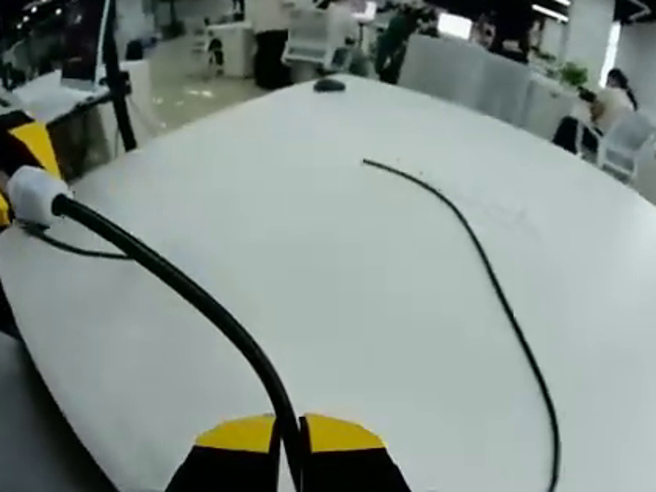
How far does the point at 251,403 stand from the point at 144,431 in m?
0.095

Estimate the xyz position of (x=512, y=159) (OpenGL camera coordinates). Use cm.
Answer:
(44.3, 20.3, -68.1)

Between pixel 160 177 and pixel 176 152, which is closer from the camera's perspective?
pixel 160 177

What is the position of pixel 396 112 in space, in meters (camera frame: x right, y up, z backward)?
(0.192, 0.354, -0.824)

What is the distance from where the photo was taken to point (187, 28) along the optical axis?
13.976 feet

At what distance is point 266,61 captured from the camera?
10.349 feet

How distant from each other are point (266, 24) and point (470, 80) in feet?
8.723

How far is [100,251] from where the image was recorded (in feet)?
1.185

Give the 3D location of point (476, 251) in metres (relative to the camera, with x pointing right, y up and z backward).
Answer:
(0.202, -0.006, -0.418)

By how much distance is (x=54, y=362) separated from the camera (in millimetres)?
235

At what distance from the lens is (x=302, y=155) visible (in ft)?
1.893

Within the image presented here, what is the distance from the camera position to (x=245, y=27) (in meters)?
3.258

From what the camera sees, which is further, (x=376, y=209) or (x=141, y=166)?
(x=141, y=166)

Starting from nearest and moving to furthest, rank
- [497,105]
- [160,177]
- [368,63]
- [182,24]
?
[160,177], [497,105], [368,63], [182,24]

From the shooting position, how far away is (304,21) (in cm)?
247.6

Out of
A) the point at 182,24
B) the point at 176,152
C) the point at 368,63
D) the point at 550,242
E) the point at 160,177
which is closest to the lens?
the point at 550,242

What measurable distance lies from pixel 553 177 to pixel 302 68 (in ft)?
9.832

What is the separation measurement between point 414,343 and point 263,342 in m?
0.144

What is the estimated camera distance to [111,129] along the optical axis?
1.670 meters

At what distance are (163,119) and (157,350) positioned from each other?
316.3 cm

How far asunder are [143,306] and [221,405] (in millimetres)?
144

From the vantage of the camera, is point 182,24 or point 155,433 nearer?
point 155,433

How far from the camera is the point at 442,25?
2947 millimetres
